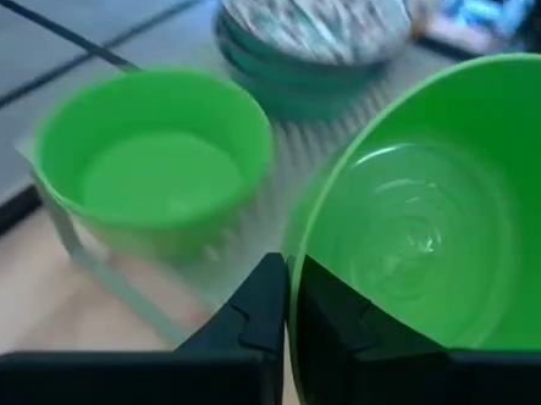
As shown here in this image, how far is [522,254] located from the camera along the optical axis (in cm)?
15.1

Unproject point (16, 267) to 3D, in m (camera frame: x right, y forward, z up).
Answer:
(-0.230, 0.344, -0.059)

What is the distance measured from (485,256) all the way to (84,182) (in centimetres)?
19.9

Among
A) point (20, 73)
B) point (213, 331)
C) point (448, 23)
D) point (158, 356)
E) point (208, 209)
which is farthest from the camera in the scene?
point (20, 73)

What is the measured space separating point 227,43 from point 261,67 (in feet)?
0.095

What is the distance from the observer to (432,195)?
0.478ft

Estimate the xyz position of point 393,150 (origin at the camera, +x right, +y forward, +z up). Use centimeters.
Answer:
(4.3, 14.0, 1.8)

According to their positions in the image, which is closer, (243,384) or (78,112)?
(243,384)

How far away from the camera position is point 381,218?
5.62 inches

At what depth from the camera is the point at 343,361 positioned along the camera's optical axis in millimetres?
62

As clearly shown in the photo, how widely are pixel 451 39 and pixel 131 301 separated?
2.133 ft

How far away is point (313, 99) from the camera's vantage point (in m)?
0.246

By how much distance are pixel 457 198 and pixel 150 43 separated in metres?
2.243

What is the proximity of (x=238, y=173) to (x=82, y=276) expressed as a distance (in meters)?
0.205

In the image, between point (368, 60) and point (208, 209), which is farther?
point (368, 60)

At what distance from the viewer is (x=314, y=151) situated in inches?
11.20

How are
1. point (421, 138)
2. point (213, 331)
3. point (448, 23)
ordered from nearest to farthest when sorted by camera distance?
point (213, 331) < point (421, 138) < point (448, 23)

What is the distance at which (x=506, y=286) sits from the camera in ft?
0.499

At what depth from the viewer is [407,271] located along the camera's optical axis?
0.477ft

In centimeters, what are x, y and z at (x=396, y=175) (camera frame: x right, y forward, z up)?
(4.4, 14.2, 1.0)

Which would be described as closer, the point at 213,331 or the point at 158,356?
the point at 158,356

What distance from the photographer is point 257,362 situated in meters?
0.035

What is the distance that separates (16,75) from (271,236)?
6.880ft
